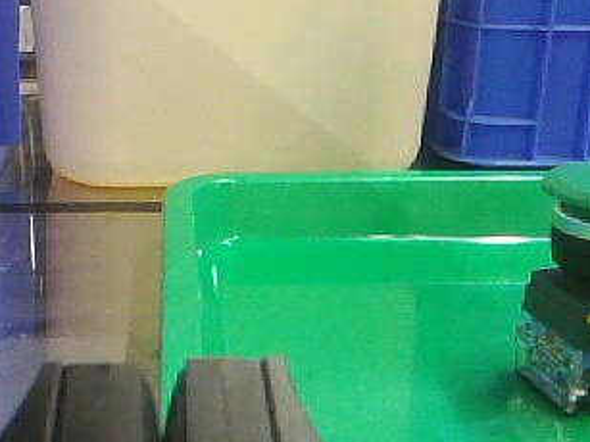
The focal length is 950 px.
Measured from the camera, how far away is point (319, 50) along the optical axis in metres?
0.51

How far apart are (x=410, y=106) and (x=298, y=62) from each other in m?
0.07

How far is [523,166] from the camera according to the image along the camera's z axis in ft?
1.89

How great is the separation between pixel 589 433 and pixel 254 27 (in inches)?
10.71

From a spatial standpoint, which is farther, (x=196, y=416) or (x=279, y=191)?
(x=279, y=191)

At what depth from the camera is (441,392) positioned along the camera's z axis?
0.34 meters

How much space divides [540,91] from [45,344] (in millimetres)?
336

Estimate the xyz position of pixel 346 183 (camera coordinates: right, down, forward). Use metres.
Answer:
(0.025, -0.018, 0.464)

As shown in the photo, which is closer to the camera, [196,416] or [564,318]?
[196,416]

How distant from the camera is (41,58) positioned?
50.8 centimetres

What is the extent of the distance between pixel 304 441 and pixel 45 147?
0.46 metres

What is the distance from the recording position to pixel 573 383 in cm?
31.9

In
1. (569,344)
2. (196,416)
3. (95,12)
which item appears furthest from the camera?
(95,12)

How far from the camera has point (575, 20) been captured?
555 millimetres

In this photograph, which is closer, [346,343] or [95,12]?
[346,343]

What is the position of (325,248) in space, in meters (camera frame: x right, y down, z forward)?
(0.014, 0.013, 0.452)

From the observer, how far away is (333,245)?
45.7 centimetres

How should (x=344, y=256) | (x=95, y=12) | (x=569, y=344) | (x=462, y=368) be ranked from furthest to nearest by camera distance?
(x=95, y=12), (x=344, y=256), (x=462, y=368), (x=569, y=344)

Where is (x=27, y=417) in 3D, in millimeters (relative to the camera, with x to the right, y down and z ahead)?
(-27, 20, 95)

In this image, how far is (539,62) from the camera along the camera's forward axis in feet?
1.84

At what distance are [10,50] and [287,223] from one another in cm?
19.7

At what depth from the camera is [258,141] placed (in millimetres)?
525

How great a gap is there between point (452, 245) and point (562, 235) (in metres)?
0.15
